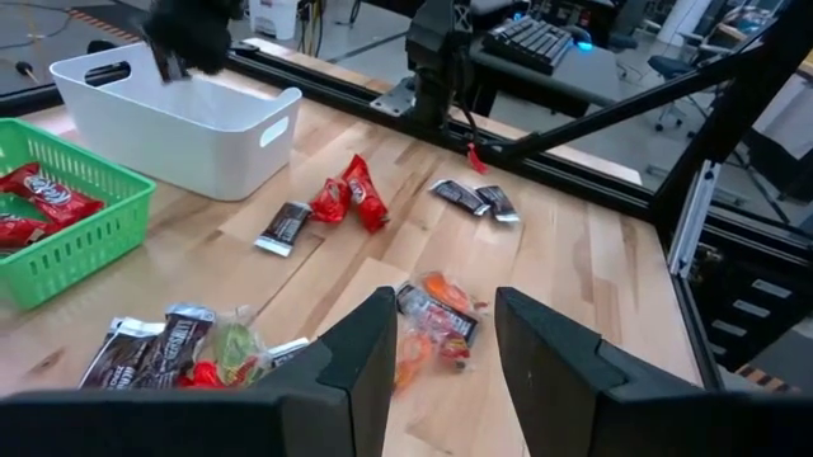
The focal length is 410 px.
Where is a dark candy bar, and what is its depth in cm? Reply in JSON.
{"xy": [277, 239], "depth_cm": 36.9}
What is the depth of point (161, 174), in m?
0.395
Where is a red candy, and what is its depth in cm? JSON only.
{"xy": [369, 202], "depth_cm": 42.2}
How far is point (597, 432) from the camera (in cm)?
5.9
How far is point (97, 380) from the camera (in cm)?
23.5
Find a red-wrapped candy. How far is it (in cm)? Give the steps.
Position in the image: (332, 201)
Endpoints: (315, 197), (350, 205)
Span in the image = √((350 - 315)² + (205 - 197)²) = 36 px
Real span ≈ 3.8 cm
Depth = focal length × real span / span in the image = 410 × 3.8 / 36 = 43.3 cm
